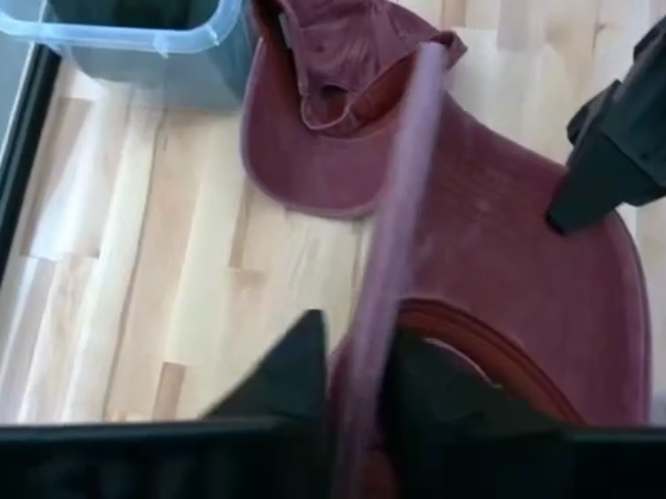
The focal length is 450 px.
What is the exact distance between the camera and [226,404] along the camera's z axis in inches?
2.49

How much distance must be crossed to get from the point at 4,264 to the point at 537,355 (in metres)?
0.480

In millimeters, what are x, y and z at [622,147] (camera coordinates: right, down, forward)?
(111, -39, 176)

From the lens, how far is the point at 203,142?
0.446 m

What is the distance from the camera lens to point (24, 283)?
42.6cm

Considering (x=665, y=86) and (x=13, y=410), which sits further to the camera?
(x=13, y=410)

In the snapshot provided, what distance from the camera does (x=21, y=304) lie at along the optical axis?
1.384 feet

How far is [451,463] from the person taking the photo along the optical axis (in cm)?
6.2

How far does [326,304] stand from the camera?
40.7 cm

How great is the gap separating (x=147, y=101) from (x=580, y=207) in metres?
0.414

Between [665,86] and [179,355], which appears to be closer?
[665,86]

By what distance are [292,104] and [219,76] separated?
7.5 centimetres

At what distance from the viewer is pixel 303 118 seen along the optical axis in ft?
1.371

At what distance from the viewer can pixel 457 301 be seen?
0.496ft

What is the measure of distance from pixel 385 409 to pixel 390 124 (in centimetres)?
35.2

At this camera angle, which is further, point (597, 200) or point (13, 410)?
point (13, 410)

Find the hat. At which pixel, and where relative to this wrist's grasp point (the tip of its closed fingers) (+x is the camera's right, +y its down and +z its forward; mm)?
(389, 300), offset (5, -11, -26)

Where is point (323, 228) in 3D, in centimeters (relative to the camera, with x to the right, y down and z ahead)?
(-0.9, -2.0, 42.1)
